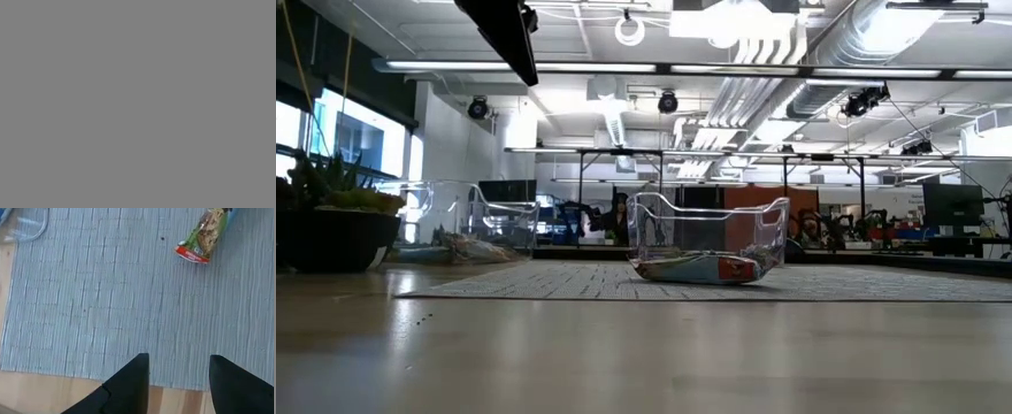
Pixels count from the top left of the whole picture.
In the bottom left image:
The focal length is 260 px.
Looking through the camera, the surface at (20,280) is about 34.4 cm away.
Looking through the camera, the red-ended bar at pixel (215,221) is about 27.8 cm away.
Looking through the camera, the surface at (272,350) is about 26.3 cm away.
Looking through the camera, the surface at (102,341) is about 30.7 cm away.
